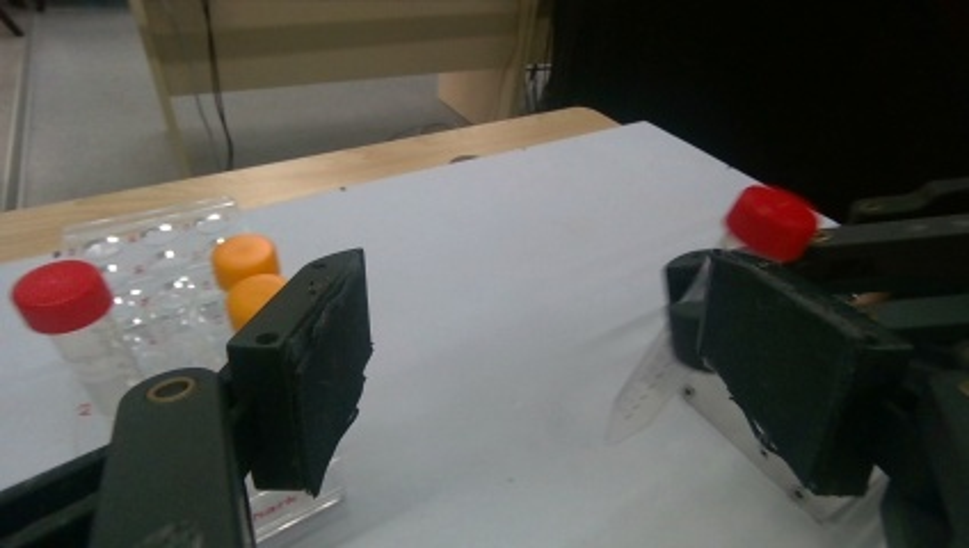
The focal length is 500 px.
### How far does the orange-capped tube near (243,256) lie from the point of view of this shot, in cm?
16.5 centimetres.

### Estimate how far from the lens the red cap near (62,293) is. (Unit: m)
0.137 metres.

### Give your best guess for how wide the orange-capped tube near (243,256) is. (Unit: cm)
2.1 centimetres.

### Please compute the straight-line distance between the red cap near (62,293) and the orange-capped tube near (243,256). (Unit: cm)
4.8 centimetres.

